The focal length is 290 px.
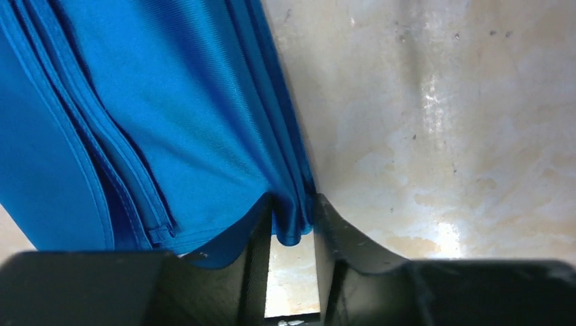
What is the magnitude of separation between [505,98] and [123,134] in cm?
17.4

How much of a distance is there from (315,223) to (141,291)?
0.075 m

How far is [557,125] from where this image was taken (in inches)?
4.81

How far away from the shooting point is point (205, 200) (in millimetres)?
156

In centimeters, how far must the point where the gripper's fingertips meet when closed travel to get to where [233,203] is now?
3.2

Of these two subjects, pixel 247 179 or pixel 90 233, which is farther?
pixel 90 233

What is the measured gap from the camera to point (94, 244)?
0.593ft

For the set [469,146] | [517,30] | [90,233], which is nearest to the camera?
[517,30]

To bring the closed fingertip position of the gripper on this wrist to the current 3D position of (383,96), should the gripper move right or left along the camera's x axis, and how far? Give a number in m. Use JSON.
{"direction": "right", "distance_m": 0.039}

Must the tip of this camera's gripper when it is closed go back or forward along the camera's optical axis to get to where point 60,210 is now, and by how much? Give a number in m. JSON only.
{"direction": "forward", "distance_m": 0.022}

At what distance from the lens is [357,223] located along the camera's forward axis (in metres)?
0.155

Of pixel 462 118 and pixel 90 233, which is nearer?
pixel 462 118

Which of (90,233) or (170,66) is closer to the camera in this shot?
(170,66)

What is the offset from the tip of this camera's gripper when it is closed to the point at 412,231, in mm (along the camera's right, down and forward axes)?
(63, 17, 4)

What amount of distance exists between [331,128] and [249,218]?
56mm

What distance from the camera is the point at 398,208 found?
5.85 inches

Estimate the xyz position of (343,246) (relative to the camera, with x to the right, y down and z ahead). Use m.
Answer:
(0.014, 0.023, 0.082)

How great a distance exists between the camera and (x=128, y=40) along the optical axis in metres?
0.124

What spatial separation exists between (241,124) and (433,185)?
0.095 meters

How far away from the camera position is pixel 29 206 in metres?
0.170

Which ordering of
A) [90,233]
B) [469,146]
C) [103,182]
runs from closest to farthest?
[469,146], [103,182], [90,233]

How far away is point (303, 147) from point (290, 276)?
0.085 meters

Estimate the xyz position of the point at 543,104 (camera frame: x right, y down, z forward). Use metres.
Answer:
(0.103, -0.024, 0.119)

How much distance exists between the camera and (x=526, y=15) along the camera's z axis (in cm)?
10.7

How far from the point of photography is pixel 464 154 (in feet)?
0.434

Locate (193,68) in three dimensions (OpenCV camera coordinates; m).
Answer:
(-0.041, -0.040, 0.122)

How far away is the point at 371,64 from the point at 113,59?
0.112m
